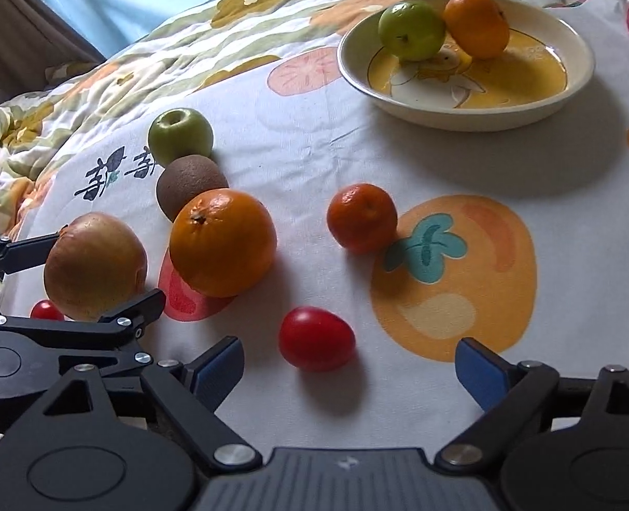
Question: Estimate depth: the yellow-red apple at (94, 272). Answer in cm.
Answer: Approx. 20cm

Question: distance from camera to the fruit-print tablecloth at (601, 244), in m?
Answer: Approx. 0.17m

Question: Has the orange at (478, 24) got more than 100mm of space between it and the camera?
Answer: Yes

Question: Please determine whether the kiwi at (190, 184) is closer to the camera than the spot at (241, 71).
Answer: Yes

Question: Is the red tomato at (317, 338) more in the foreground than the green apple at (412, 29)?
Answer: Yes

